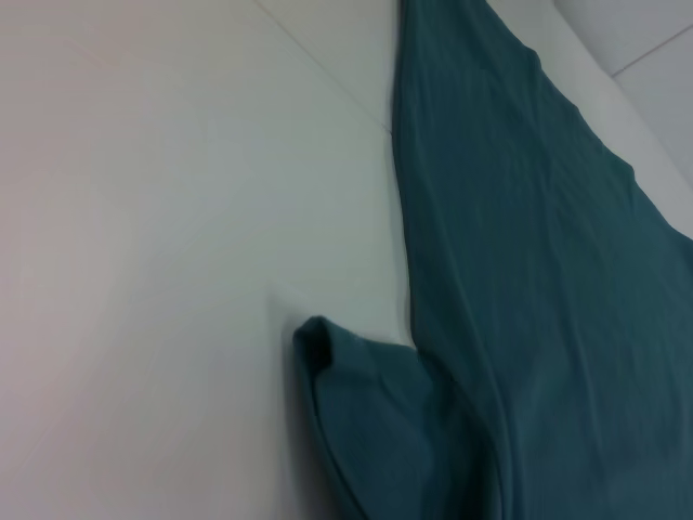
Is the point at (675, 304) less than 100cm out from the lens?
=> Yes
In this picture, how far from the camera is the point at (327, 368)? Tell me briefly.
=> Estimated at 22.4cm.
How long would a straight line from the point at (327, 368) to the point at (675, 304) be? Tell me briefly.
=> Straight line: 50.9cm.
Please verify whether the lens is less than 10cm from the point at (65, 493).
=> No
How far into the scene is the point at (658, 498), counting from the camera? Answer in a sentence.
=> It's 38.8cm away.
